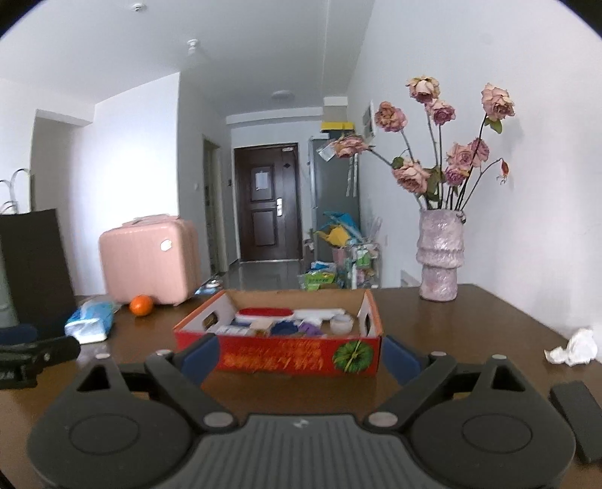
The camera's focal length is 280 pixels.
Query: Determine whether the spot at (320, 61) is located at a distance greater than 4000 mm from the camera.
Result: No
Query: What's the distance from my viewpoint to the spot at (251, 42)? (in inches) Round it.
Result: Close to 79 in.
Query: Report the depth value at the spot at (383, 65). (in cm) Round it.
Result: Roughly 151 cm.
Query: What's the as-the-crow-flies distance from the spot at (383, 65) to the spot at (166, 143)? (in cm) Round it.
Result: Somewhere around 232 cm.
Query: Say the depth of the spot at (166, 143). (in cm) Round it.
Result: Looks like 257 cm.
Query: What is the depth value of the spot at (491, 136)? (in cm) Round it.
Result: Roughly 61 cm.
